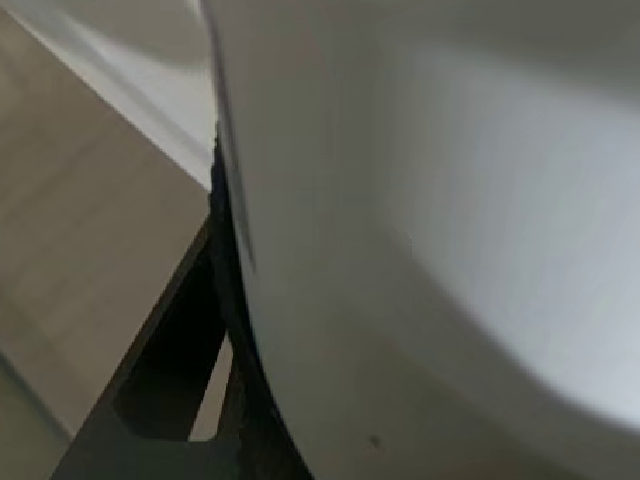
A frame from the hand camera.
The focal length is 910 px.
### Work out how far the point at (x=44, y=362) is from the camera's viewpoint.
A: 20.3 cm B: 8.4 cm C: 31.5 cm D: 13.0 cm
C

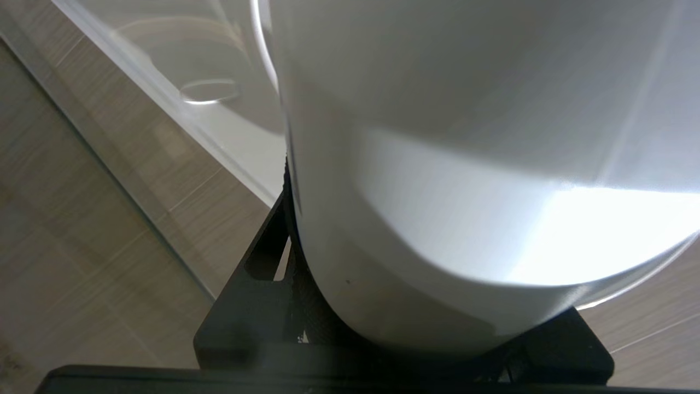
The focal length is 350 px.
### Work out how far the point at (x=661, y=342) is from the camera's viewpoint.
A: 29.2 cm B: 194.8 cm C: 54.9 cm D: 103.4 cm
A

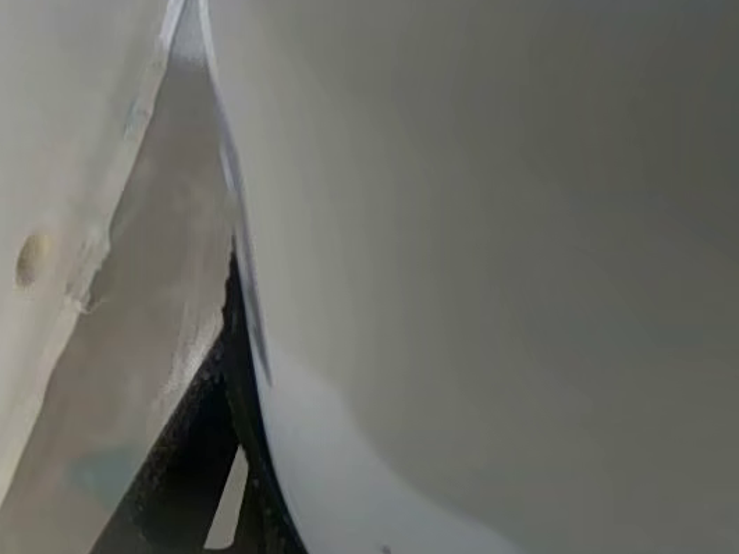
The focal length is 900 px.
### Work out how far the point at (x=57, y=210) is from the camera's viewpoint.
A: 17.6 cm B: 29.3 cm
B

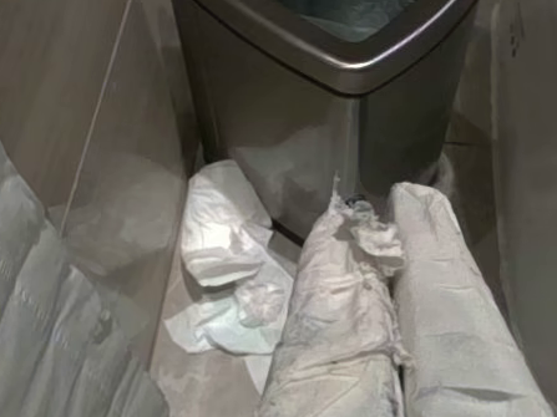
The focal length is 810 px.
### Work out how far the point at (x=21, y=362) is from the camera's viewpoint.
A: 23.7 cm B: 15.5 cm
A

